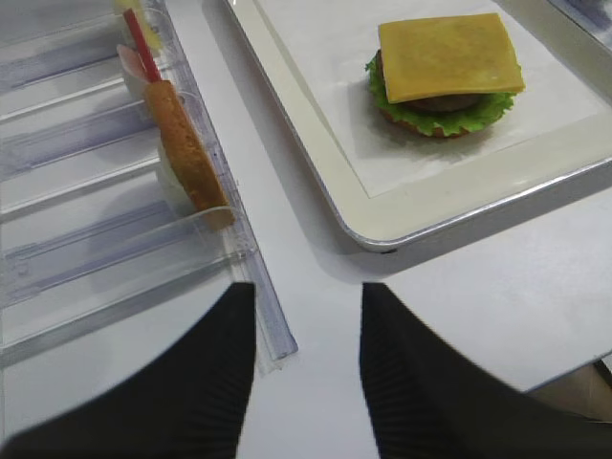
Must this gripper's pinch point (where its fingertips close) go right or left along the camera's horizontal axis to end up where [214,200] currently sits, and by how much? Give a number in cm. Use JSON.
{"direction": "left", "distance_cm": 5.5}

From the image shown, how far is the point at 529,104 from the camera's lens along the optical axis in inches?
14.59

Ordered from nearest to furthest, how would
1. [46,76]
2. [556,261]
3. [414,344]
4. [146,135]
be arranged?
1. [414,344]
2. [556,261]
3. [146,135]
4. [46,76]

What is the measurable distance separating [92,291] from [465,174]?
0.885ft

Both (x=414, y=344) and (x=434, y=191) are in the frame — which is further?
(x=434, y=191)

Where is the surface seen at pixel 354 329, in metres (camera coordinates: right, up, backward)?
(0.029, -0.074, -0.285)

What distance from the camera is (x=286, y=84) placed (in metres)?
0.41

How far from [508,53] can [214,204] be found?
9.20 inches

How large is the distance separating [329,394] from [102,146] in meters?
0.27

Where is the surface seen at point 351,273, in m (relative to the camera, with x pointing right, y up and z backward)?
(0.029, -0.043, -0.306)

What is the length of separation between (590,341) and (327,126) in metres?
0.23

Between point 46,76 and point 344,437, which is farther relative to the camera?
point 46,76

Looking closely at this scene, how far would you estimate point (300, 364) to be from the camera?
276 mm

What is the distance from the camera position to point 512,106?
1.215 ft

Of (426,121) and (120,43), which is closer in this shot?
(426,121)

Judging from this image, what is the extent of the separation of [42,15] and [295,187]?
362mm

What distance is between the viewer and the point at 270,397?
267mm

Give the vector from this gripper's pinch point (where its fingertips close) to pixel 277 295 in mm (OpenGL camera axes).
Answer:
(-20, -29, -179)

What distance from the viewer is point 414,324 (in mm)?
94

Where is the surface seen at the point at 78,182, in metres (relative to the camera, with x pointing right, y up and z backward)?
(-0.178, 0.020, -0.367)

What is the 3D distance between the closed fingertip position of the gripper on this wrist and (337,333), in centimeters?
17.1

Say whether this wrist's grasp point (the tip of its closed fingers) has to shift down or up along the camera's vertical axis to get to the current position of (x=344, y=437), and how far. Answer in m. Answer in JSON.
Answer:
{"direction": "down", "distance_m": 0.095}

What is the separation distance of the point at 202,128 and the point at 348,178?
0.13 m

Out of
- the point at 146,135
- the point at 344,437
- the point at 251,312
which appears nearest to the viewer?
the point at 251,312

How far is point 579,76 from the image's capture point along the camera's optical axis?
1.254 ft

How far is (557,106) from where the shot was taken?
0.37 m

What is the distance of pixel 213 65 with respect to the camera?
1.418 feet
